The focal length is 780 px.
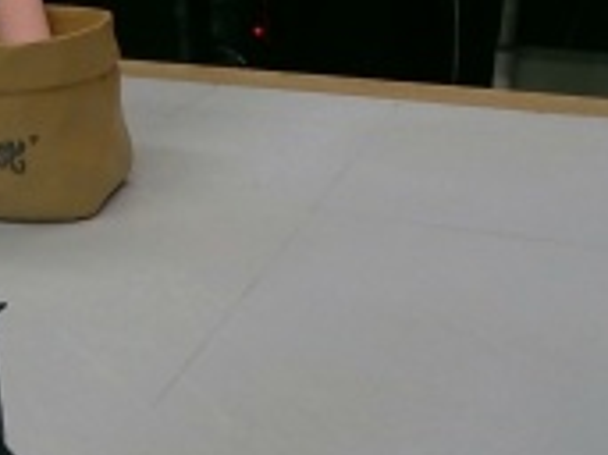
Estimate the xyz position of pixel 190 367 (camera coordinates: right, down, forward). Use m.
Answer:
(-0.035, 0.044, 0.238)

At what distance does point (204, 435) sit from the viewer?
0.691ft

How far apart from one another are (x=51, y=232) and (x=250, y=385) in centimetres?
13.4

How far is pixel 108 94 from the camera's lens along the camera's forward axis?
32.0 cm

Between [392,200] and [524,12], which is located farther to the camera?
[524,12]

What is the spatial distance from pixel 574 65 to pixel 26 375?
166.3cm

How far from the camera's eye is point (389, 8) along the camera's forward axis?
174.8 centimetres

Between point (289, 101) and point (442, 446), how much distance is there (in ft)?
0.954

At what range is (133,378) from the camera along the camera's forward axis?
0.234 metres

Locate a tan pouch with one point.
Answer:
(26,133)

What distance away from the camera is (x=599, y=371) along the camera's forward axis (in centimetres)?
23.1

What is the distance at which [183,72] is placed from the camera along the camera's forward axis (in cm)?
58.9

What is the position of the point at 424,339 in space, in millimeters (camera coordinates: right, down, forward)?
(39, 36, 248)

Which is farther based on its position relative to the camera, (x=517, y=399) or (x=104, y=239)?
(x=104, y=239)

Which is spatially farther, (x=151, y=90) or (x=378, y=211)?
(x=151, y=90)

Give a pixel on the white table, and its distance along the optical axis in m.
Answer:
[485,392], 0.224 m

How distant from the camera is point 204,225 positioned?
1.061ft

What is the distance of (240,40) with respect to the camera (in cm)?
196.4

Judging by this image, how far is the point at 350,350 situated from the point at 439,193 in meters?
0.122
